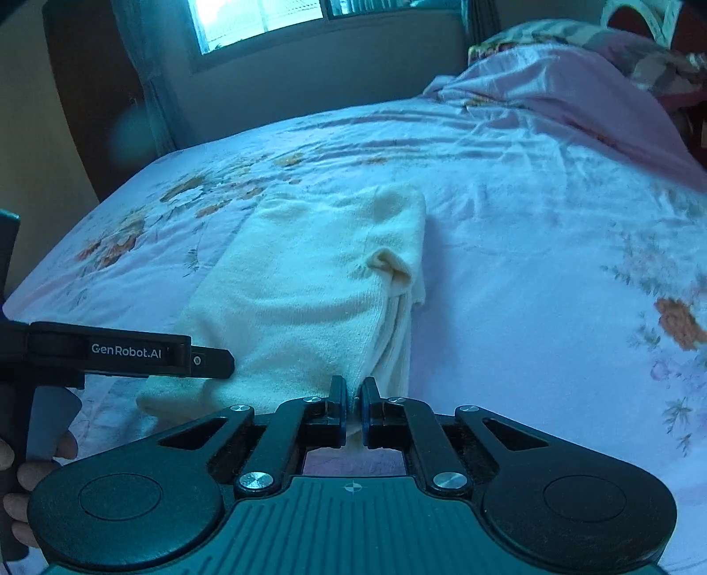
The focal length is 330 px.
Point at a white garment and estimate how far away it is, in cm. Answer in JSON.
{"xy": [315, 288], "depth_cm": 21.1}
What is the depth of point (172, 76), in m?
1.460
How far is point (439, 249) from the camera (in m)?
0.284
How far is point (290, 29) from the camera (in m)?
1.337
